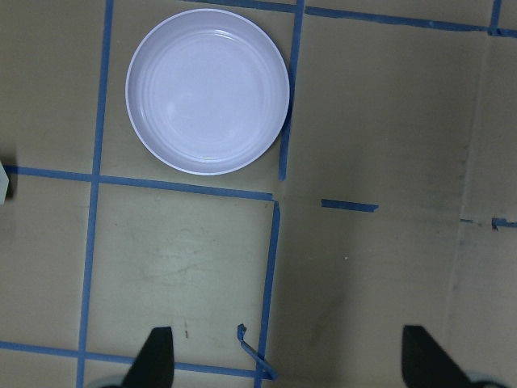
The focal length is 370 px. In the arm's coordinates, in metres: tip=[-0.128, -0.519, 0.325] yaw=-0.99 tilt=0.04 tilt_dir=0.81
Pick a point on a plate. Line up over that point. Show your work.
Plate: pixel (207, 81)
Where the gripper would land: (272, 222)
Gap right in the picture ≈ -0.081 m
Gap up in the picture ≈ 0.182 m
Picture right, in the arm's axes = (cos(yaw), sin(yaw)) = (cos(-0.99), sin(-0.99)) = (0.549, -0.836)
Picture up, in the arm's axes = (-sin(yaw), cos(yaw)) = (0.836, 0.549)
Move = gap right × picture right + gap up × picture up = -0.081 × (0.549, -0.836) + 0.182 × (0.836, 0.549) = (0.108, 0.168) m
New position = tip + move = (-0.128, -0.519) + (0.108, 0.168) = (-0.020, -0.351) m
Distance to move = √(0.108² + 0.168²) = 0.200 m
Lined up already (within 0.02 m)? 0.200 ≥ 0.02, so no
